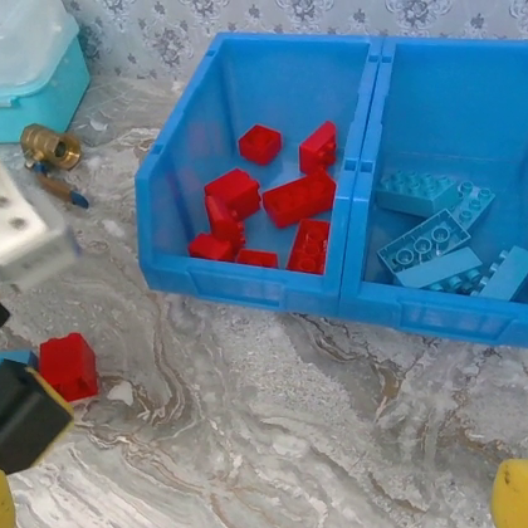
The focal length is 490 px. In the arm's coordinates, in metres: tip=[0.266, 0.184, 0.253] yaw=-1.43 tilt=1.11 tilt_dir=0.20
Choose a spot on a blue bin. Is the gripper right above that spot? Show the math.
Blue bin: at (288, 84)
Going straight down, the gripper lands: below the image
Gap right in the image ≈ 0.023 m
Gap up in the image ≈ 0.419 m
Image right, in the arm's axes = (cos(yaw), sin(yaw)) = (cos(-1.43), sin(-1.43)) = (0.140, -0.990)
Image up, in the arm's axes = (-sin(yaw), cos(yaw)) = (0.990, 0.140)
Move = gap right × image right + gap up × image up = 0.023 × (0.140, -0.990) + 0.419 × (0.990, 0.140) = (0.418, 0.036) m
Goal = tip + move = (0.266, 0.184) + (0.418, 0.036) = (0.684, 0.220) m
Distance to move = √(0.418² + 0.036²) = 0.420 m
Lined up (within 0.02 m)? 0.420 ≥ 0.02, so no
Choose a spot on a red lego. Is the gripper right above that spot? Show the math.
Red lego: at (67, 363)
Going straight down, the gripper lands: below the image
Gap right in the image ≈ -0.158 m
Gap up in the image ≈ 0.156 m
Image right, in the arm's axes = (cos(yaw), sin(yaw)) = (cos(-1.43), sin(-1.43)) = (0.140, -0.990)
Image up, in the arm's axes = (-sin(yaw), cos(yaw)) = (0.990, 0.140)
Move = gap right × image right + gap up × image up = -0.158 × (0.140, -0.990) + 0.156 × (0.990, 0.140) = (0.132, 0.178) m
Goal = tip + move = (0.266, 0.184) + (0.132, 0.178) = (0.398, 0.362) m
Distance to move = √(0.132² + 0.178²) = 0.222 m
Lined up (within 0.02 m)? 0.222 ≥ 0.02, so no
